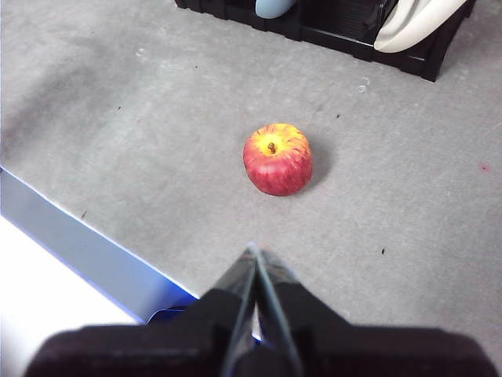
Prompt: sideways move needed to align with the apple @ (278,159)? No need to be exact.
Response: Right 2 centimeters

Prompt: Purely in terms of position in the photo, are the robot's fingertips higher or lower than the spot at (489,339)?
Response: Higher

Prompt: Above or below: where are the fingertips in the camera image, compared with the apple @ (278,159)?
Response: Below

